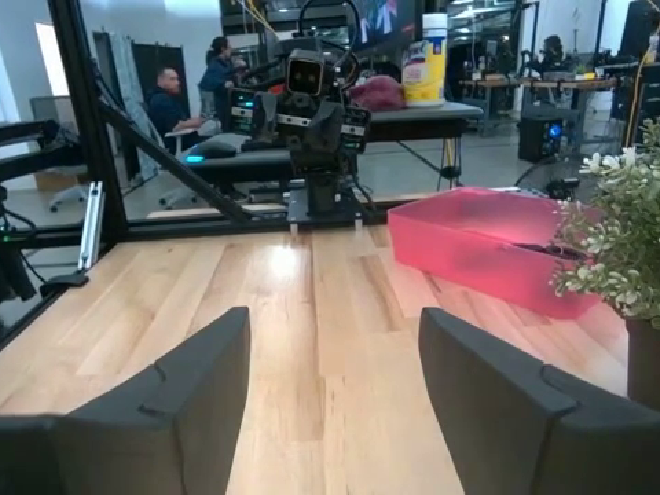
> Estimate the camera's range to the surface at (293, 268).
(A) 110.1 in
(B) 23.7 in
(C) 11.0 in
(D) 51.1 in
(B)
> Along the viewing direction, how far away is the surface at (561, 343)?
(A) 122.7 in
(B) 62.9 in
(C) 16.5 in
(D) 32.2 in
(C)
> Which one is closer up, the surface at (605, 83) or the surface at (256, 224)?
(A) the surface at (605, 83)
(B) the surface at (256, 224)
(B)
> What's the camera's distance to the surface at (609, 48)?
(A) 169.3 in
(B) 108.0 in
(A)
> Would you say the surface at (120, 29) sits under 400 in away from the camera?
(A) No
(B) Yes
(B)
